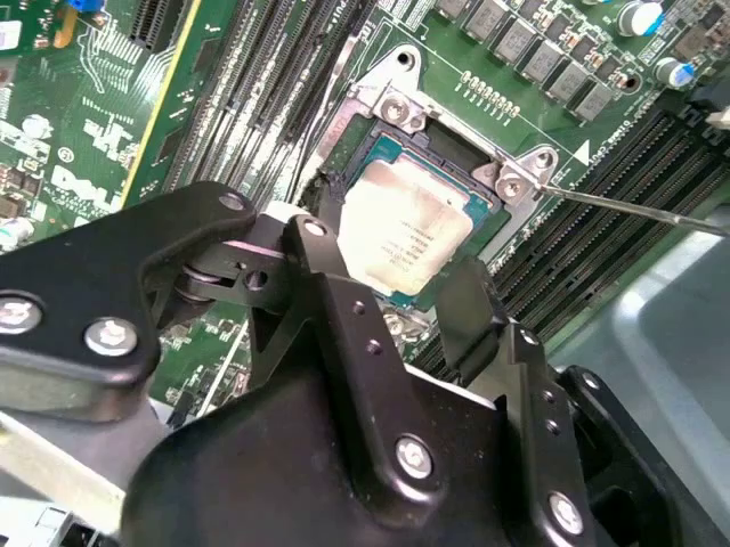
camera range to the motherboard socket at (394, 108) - 14 centimeters
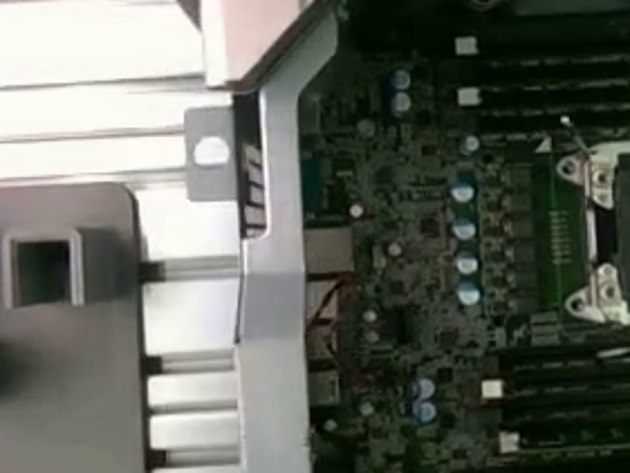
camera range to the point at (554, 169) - 36 centimeters
